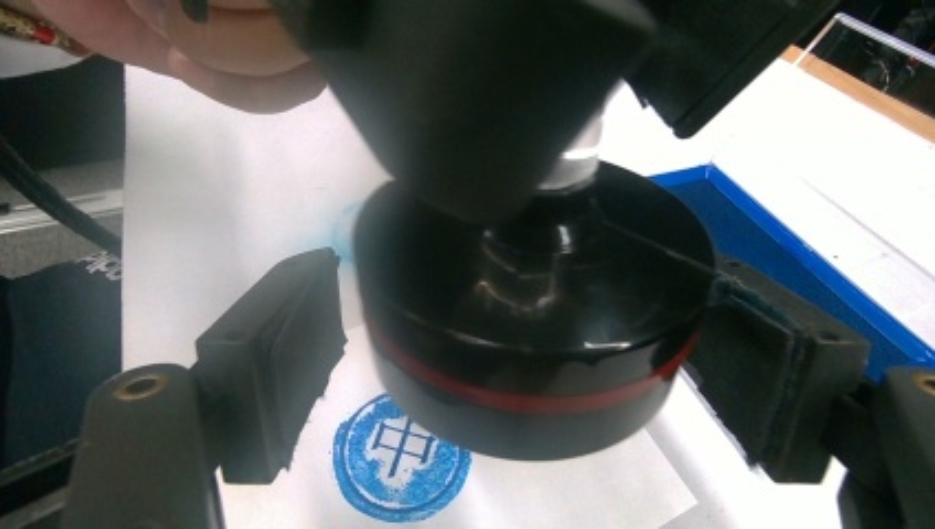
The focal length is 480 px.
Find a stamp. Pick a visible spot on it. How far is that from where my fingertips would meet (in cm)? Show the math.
Where the fingertips would meet: pixel (504, 292), depth ≈ 11.2 cm
Stamp: pixel (400, 468), depth ≈ 15.0 cm
Ahead = object depth - fingertip depth = 15.0 - 11.2 = 3.8 cm
Right of the fingertips ≈ -3.0 cm
Down from the fingertips ≈ 5.7 cm
Distance = √(ahead² + right² + down²) = √(3.8² + (-3.0)² + 5.7²) = 7.5 cm
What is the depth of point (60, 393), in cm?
19.7
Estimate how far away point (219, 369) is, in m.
0.06
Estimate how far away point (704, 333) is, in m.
0.09
